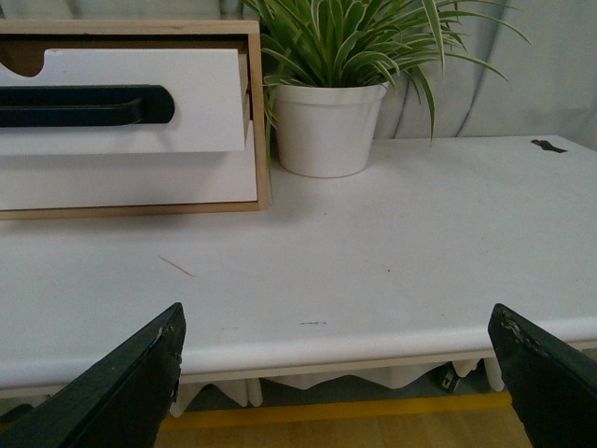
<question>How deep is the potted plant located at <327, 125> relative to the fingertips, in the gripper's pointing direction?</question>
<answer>Close to 0.434m.</answer>
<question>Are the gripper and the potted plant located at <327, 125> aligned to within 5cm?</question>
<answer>no</answer>
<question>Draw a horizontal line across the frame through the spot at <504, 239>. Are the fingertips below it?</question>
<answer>Yes.</answer>
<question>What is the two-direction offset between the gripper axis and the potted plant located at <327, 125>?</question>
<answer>Move the gripper 0.030m to the right and 0.063m down.</answer>
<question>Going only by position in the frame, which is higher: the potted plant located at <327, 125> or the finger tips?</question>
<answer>The potted plant located at <327, 125> is higher in the frame.</answer>
